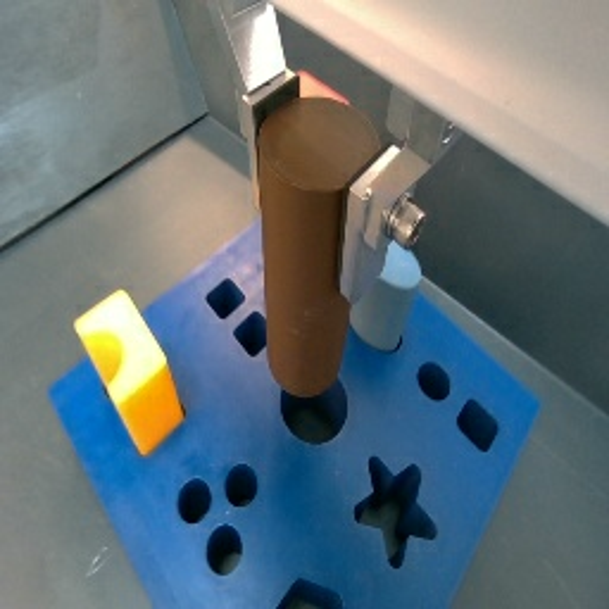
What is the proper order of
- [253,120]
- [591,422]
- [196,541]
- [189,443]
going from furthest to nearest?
1. [591,422]
2. [189,443]
3. [196,541]
4. [253,120]

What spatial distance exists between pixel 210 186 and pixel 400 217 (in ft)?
1.109

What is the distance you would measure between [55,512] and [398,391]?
0.235 m

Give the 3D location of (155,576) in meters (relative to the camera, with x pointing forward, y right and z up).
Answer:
(0.186, -0.072, -0.104)

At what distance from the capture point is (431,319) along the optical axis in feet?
0.898

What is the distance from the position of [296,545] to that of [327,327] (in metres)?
0.099

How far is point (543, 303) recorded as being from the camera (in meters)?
0.303

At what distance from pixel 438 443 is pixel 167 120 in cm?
39.8

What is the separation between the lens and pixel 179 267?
1.152 feet

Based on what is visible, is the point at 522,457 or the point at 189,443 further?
the point at 522,457

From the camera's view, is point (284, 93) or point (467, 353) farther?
point (467, 353)

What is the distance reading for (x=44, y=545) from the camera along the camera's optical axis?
23.5 cm

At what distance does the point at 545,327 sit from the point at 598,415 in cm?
6.5

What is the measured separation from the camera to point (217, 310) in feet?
0.957

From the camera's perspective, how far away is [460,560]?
0.198 metres

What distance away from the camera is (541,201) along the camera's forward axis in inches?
11.13

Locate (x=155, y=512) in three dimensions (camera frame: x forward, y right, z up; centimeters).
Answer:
(20.1, -7.7, -8.5)

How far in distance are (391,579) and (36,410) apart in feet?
0.868

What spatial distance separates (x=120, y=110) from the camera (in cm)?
41.2

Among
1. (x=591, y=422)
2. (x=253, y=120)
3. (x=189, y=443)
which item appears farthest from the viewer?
(x=591, y=422)

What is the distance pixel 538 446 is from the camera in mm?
284

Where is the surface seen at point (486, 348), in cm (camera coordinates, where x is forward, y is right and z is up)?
(32.5, 16.6, -2.9)

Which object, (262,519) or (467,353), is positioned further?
(467,353)
